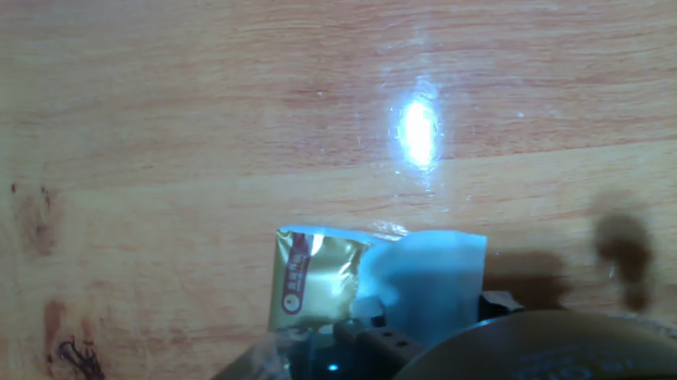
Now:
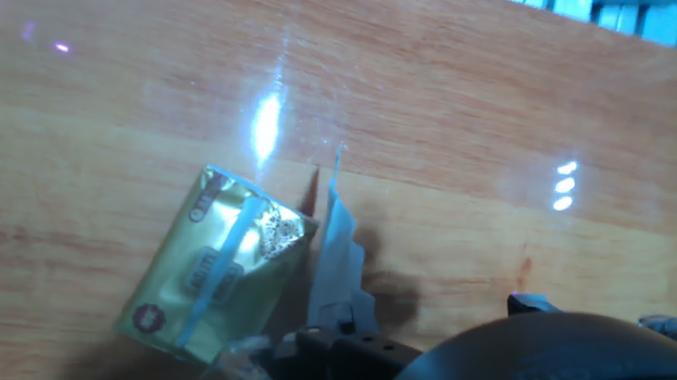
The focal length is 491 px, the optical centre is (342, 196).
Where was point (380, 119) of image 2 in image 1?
[599, 56]
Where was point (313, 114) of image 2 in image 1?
[492, 81]
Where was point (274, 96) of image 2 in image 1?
[429, 75]
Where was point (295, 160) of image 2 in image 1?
[481, 154]
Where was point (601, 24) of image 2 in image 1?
out of view
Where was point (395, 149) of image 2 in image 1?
[635, 93]
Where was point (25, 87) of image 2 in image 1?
[137, 161]
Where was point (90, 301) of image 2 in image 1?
out of view
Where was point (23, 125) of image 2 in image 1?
[146, 206]
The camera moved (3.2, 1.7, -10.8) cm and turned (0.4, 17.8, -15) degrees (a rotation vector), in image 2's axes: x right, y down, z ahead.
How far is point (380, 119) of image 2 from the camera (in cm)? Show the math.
Match in image 1: (599, 56)
Lens distortion: small
Corrected for the turn = (599, 56) rotated by (-0.4, -17.8, 15) degrees = (451, 120)
Parallax in x = 451 - 380 = 71 px
Pixels from centre = 451 - 342 = 109 px
Depth = (focal length × move right - pixels from centre × move ahead) / parallax = (491 × 3.2 - 109 × (-10.8)) / 71 = (1571.2 - (-1177.2)) / 71 = 2748.4 / 71 = 38.7 cm
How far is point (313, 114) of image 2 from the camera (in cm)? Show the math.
Match in image 1: (492, 81)
Lens distortion: small
Corrected for the turn = (492, 81) rotated by (-0.4, -17.8, 15) degrees = (359, 112)
Parallax in x = 359 - 313 = 46 px
Pixels from centre = 359 - 342 = 17 px
Depth = (focal length × move right - pixels from centre × move ahead) / parallax = (491 × 3.2 - 17 × (-10.8)) / 46 = (1571.2 - (-183.6)) / 46 = 1754.8 / 46 = 38.1 cm
